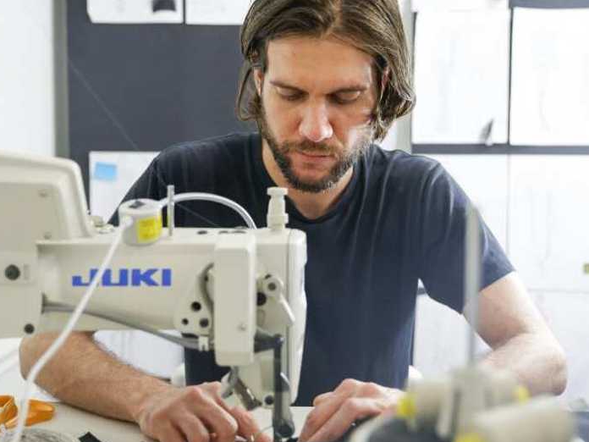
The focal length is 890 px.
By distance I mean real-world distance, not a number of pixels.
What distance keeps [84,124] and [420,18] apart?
113cm

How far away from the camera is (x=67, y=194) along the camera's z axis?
1151mm

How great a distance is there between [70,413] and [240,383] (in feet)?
1.45

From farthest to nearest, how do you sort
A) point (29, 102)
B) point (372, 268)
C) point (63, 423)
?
1. point (29, 102)
2. point (372, 268)
3. point (63, 423)

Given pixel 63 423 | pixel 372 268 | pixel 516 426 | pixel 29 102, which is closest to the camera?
pixel 516 426

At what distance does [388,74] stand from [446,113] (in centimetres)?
107

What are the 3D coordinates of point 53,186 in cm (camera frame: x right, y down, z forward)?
(-30, -4, 113)

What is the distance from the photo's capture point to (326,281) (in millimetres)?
1853

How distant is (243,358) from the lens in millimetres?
1150

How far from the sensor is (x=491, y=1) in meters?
2.75

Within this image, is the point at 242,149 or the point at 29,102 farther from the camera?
the point at 29,102

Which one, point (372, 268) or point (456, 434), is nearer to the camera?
point (456, 434)

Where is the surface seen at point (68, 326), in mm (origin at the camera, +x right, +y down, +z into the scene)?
(-277, 130, 1101)

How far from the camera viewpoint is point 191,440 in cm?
129

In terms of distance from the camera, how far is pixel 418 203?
6.13 ft

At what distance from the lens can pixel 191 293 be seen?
1.16 m

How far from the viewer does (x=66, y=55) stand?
9.45 ft

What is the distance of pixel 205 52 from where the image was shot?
286cm

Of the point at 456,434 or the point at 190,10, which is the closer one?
the point at 456,434

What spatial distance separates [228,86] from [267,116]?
1136 mm

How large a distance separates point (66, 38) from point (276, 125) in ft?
4.61

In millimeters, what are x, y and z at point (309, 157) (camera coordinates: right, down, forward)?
(29, -123, 1718)

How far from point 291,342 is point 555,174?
1.79 meters
